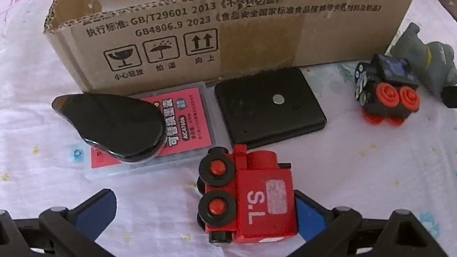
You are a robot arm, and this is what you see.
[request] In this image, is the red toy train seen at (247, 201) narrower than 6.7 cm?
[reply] Yes.
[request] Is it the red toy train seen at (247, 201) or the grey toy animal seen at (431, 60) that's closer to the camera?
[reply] The red toy train.
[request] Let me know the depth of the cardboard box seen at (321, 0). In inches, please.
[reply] Approx. 5.6 in.
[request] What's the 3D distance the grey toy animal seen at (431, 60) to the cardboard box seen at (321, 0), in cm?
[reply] Approx. 11.9 cm.
